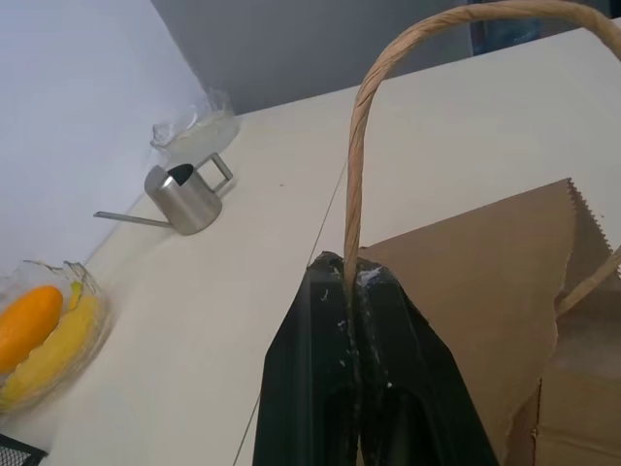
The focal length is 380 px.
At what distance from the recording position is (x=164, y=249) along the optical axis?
1.787 ft

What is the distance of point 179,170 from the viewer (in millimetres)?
540

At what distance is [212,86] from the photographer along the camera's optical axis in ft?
2.792

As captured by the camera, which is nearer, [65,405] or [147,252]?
[65,405]

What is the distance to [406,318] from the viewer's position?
0.222 ft

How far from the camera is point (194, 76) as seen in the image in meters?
0.842

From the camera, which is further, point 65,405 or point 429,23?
point 65,405

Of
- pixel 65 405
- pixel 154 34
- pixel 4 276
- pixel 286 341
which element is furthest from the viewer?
pixel 154 34

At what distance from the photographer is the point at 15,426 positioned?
15.60 inches

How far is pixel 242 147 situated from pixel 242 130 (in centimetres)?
7.2

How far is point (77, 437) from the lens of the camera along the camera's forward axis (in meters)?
0.357

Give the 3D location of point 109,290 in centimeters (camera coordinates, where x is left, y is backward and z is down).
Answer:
(27.6, -51.8, 7.8)

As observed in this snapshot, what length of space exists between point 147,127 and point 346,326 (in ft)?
2.561

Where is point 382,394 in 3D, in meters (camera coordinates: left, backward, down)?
(-0.011, -0.058, 0.024)

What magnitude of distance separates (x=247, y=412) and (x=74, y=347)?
0.241 m

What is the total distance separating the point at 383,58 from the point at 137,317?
0.456 meters

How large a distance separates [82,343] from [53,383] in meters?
0.051

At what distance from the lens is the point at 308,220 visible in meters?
0.457

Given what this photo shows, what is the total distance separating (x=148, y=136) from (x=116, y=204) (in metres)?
0.156

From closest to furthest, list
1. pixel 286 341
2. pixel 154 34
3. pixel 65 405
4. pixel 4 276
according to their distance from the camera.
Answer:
pixel 286 341
pixel 65 405
pixel 4 276
pixel 154 34

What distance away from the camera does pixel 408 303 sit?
7.2cm

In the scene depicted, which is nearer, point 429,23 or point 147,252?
point 429,23

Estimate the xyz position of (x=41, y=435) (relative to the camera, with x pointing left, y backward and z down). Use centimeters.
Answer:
(26.9, -37.4, 20.1)
